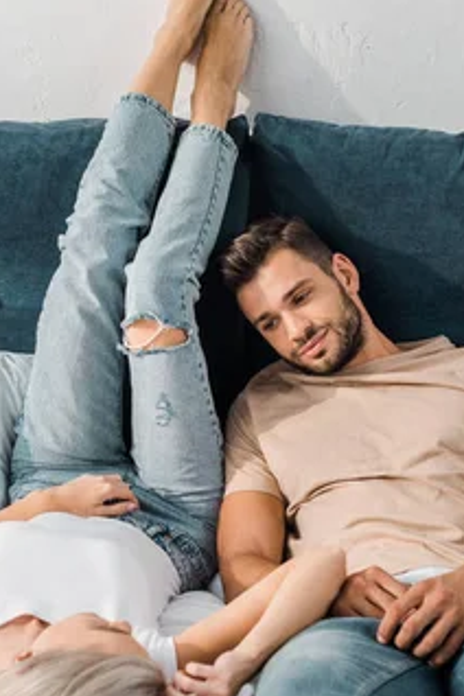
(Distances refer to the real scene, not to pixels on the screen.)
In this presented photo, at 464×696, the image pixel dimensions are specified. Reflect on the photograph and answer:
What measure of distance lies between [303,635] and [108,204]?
32.8 inches

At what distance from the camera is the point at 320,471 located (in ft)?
7.44

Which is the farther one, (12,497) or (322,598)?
(12,497)

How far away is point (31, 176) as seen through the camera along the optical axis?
2.51m

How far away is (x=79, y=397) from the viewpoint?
236cm

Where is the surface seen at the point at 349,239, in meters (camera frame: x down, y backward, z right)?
(-0.18, -2.48, 0.19)

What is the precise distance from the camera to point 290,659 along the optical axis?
1.83 meters

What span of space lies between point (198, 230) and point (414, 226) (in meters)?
0.35

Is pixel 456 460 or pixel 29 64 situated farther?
pixel 29 64

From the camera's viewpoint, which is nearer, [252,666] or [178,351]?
[252,666]

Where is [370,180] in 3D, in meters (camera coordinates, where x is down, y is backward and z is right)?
(-0.27, -2.47, 0.22)

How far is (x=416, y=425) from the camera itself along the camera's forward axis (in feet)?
7.40

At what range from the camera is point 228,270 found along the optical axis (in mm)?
2377

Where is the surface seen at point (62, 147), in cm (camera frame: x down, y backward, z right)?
(-33, -253, -28)

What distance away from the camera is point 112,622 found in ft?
6.25

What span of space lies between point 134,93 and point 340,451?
0.71 m

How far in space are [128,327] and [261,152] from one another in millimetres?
396

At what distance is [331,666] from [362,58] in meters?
1.22

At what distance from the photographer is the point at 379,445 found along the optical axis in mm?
2265

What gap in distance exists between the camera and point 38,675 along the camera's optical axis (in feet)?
5.52

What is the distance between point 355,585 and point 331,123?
2.96 feet
